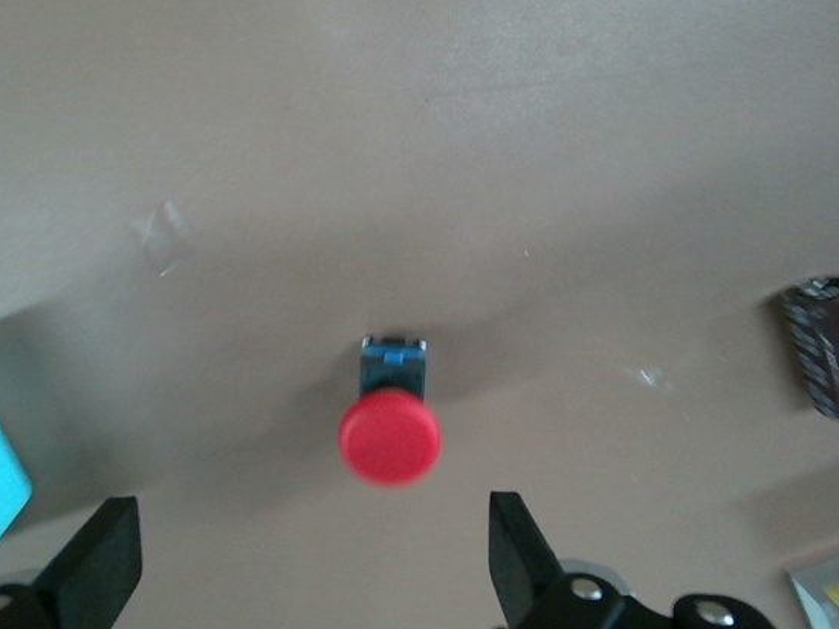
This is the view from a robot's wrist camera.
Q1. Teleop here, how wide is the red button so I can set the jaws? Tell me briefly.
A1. Close to 0.038 m.

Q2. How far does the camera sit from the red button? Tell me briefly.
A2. Roughly 0.222 m from the viewpoint.

